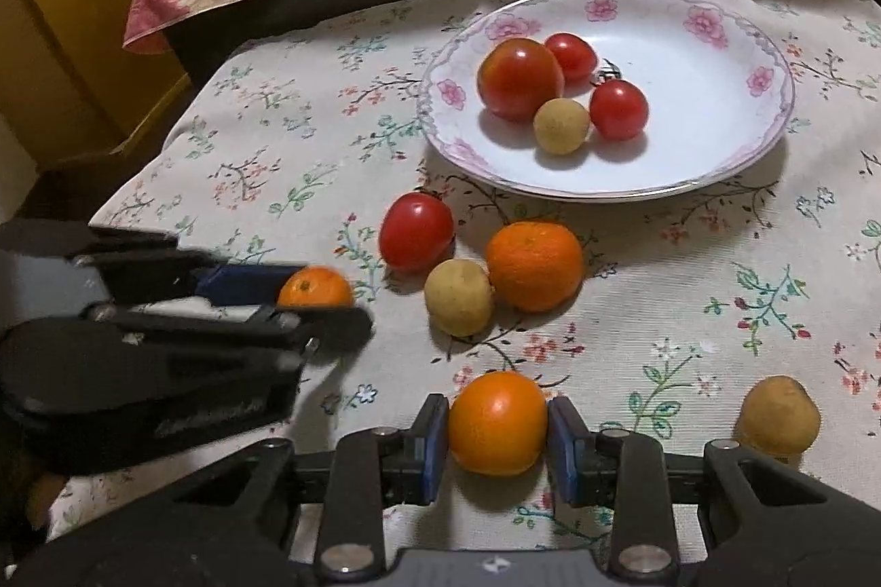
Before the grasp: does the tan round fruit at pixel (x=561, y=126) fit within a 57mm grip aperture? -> yes
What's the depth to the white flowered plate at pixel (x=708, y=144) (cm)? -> roughly 21.4cm
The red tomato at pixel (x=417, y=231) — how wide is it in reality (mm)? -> roughly 31mm
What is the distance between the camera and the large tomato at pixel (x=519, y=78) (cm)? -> roughly 22.3cm
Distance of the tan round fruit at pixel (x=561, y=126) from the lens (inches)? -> roughly 8.6in
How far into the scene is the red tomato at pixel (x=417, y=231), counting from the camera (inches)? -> roughly 8.1in
